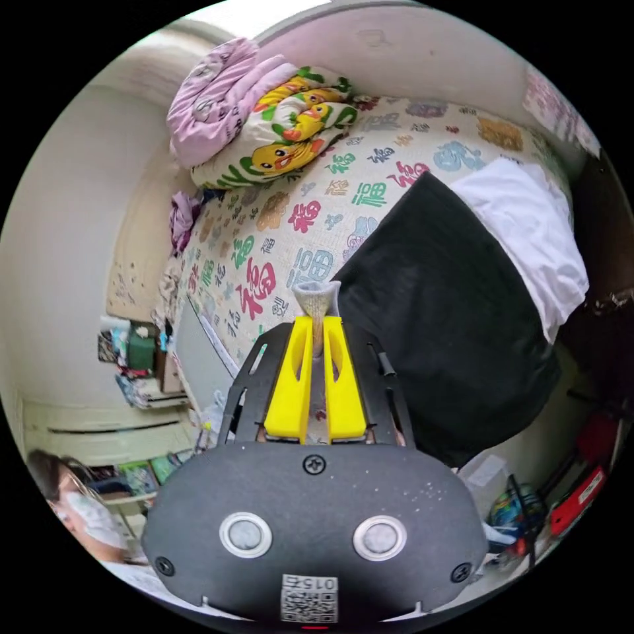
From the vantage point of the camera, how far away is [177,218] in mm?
1477

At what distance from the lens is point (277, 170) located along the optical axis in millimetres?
723

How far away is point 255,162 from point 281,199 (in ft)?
0.81

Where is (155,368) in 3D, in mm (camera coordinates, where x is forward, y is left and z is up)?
(2049, 2373, -641)

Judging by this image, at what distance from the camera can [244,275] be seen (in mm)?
923

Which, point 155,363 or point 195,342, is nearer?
point 195,342

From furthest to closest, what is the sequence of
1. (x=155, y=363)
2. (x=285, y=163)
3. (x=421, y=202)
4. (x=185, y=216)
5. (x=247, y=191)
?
(x=155, y=363) > (x=185, y=216) > (x=247, y=191) > (x=285, y=163) > (x=421, y=202)

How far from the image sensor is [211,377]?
3.309 ft

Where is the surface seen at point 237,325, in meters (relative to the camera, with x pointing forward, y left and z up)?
(0.911, 0.423, -0.007)

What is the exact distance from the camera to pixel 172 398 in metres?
2.21

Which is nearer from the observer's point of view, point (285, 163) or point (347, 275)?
point (347, 275)

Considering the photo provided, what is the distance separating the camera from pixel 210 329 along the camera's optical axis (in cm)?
107.3

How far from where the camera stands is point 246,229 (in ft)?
3.23

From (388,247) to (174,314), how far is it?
208.1 cm

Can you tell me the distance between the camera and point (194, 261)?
1.39 meters

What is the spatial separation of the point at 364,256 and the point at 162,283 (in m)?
2.27

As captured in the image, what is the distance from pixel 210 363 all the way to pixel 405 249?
1.16 m

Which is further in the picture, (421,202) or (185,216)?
(185,216)

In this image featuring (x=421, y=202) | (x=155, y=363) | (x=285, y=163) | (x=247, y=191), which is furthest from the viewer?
(x=155, y=363)

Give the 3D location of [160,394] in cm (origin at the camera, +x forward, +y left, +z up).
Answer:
(198.7, 227.7, -100.0)

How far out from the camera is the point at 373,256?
0.29 m

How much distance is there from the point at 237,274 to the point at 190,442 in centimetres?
337.6

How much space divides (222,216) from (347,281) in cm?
139.9
